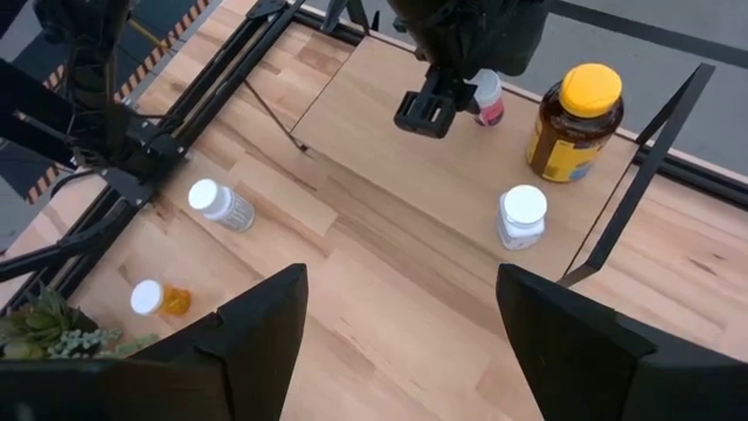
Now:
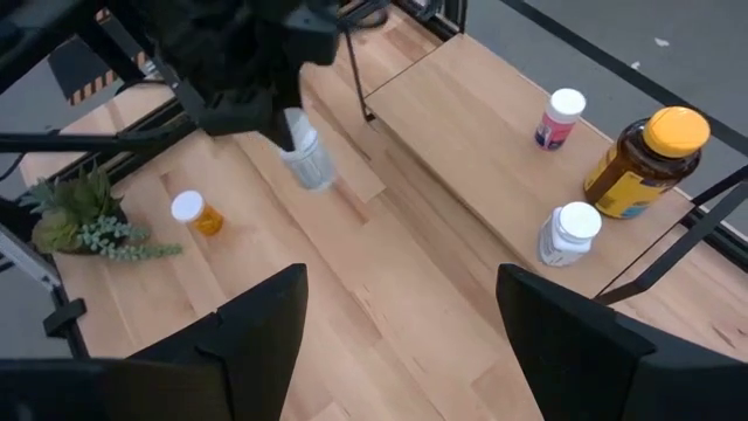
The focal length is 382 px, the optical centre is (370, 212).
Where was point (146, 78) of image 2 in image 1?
[77, 172]
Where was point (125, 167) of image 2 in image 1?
[79, 271]
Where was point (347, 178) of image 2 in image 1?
[299, 217]
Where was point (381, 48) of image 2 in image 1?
[296, 71]
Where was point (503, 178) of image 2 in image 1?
[446, 173]
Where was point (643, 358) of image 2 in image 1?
on the gripper
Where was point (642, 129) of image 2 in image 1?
[557, 95]
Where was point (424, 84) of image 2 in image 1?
[345, 99]
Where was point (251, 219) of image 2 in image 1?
[217, 286]
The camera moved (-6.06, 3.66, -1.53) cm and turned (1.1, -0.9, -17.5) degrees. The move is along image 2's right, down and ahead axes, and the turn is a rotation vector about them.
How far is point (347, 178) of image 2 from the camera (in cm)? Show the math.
In image 1: (299, 217)
Lens distortion: small
Corrected for the turn = (299, 217) rotated by (-1.1, 0.9, 17.5) degrees = (306, 204)
Disparity in x = 306 - 347 = -41 px
Pixels from centre = 306 - 370 = -64 px
Depth = (focal length · move right - pixels from centre · move ahead) / disparity = (382 · (-6.06) - (-64) · (-1.53)) / (-41) = (-2314.92 - 97.92) / (-41) = -2412.84 / (-41) = 58.8 cm
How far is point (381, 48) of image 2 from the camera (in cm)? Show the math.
In image 1: (296, 71)
Lens distortion: small
Corrected for the turn = (296, 71) rotated by (-1.1, 0.9, 17.5) degrees = (347, 65)
Disparity in x = 347 - 381 = -34 px
Pixels from centre = 347 - 370 = -23 px
Depth = (focal length · move right - pixels from centre · move ahead) / disparity = (382 · (-6.06) - (-23) · (-1.53)) / (-34) = (-2314.92 - 35.19) / (-34) = -2350.11 / (-34) = 69.1 cm
